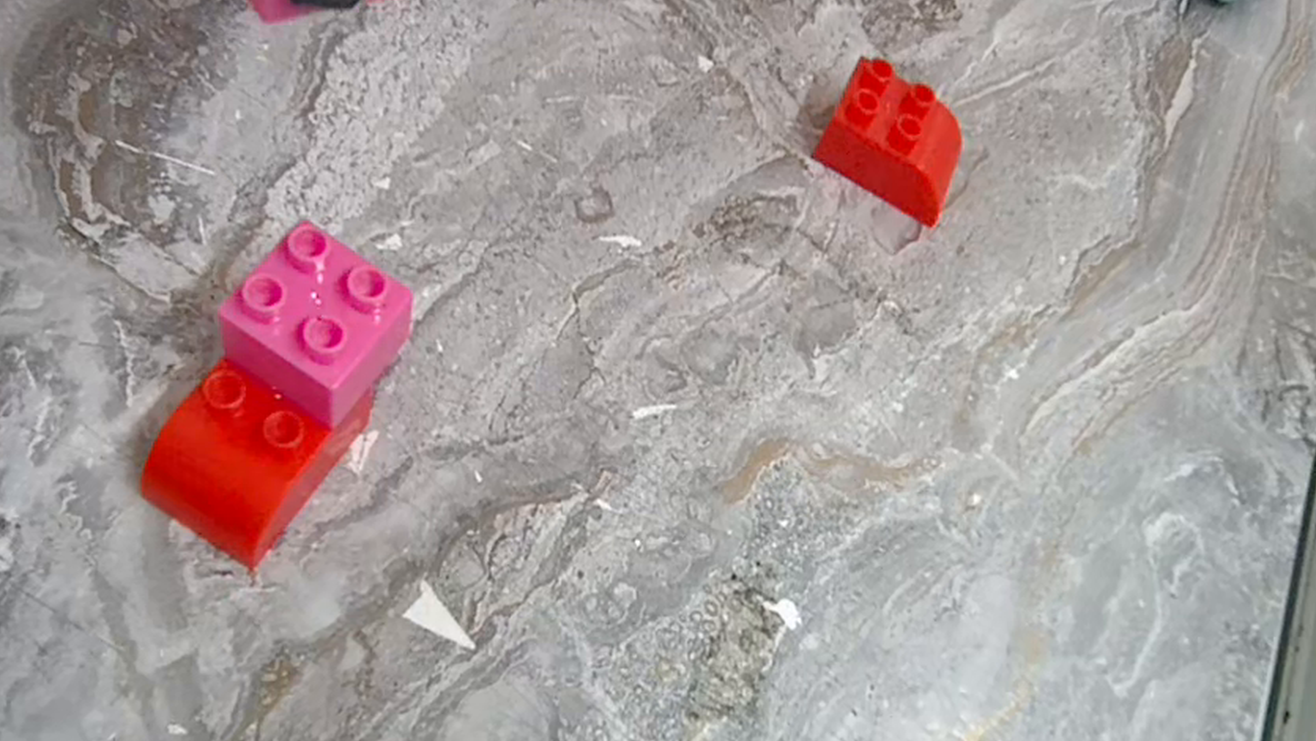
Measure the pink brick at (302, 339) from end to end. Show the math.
Real span: about 3.4 cm
Edges: (269, 387), (360, 258)
Span in pixels = sqrt((360 - 269)^2 + (387 - 258)^2) = 158 px
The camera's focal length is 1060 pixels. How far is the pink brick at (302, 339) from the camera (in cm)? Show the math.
Depth = focal length * real span / span in pixels = 1060 * 3.4 / 158 = 22.8 cm
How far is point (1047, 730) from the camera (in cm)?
29.6
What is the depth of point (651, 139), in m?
0.341
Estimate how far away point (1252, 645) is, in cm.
32.8
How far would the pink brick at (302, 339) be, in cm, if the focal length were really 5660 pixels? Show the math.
Depth = focal length * real span / span in pixels = 5660 * 3.4 / 158 = 121.8 cm
